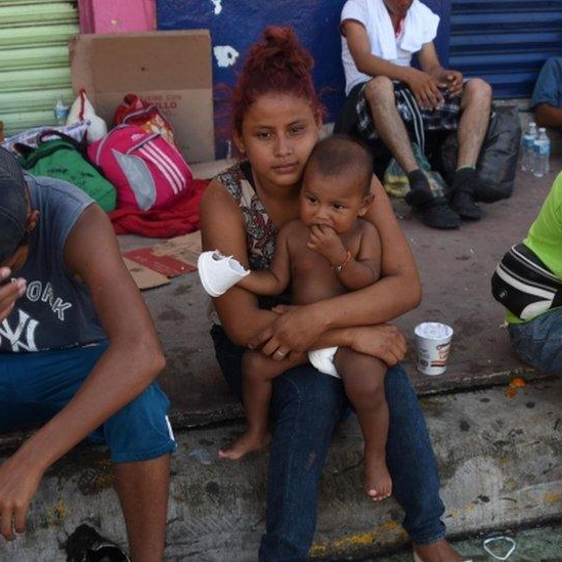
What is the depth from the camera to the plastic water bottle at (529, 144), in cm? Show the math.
Opposite edges: (530, 121), (526, 173)
True size parallel to the image plane: about 31.0 cm
Size in pixels = sqrt((530 - 526)^2 + (173 - 121)^2) = 52 px
Focal length: about 980 px
Distance from the camera = focal length * true size / size in pixels = 980 * 31.0 / 52 = 584.2 cm
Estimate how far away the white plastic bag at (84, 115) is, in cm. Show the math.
Opposite edges: (77, 93), (105, 135)
True size parallel to the image plane: about 26.6 cm
Size in pixels = sqrt((105 - 77)^2 + (135 - 93)^2) = 50 px
Distance from the camera = focal length * true size / size in pixels = 980 * 26.6 / 50 = 521.4 cm
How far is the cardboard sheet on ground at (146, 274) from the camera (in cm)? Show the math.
Opposite edges: (123, 258), (171, 281)
True size parallel to the image plane: about 22.2 cm
Size in pixels = sqrt((171 - 123)^2 + (281 - 258)^2) = 53 px
Distance from the camera = focal length * true size / size in pixels = 980 * 22.2 / 53 = 410.5 cm
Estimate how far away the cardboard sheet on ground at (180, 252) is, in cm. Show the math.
Opposite edges: (151, 247), (202, 247)
True size parallel to the image plane: about 22.8 cm
Size in pixels = 202 - 151 = 51 px
Distance from the camera = focal length * true size / size in pixels = 980 * 22.8 / 51 = 438.1 cm
